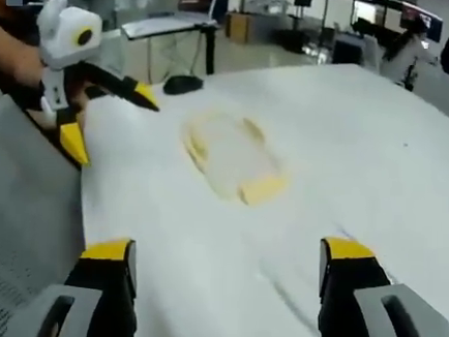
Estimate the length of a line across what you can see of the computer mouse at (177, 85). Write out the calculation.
Actual size ≈ 9.4 cm
Edge pixels: (163, 85), (202, 85)
Size in the image = 202 − 163 = 39 px
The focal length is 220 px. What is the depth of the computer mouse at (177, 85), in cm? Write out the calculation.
Distance = focal length × actual size / size in the image = 220 × 9.4 / 39 = 53.0 cm
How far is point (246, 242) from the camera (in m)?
0.211
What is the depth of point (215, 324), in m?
0.137
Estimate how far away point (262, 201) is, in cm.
25.8
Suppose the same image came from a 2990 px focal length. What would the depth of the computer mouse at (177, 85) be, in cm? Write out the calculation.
Distance = focal length × actual size / size in the image = 2990 × 9.4 / 39 = 720.7 cm
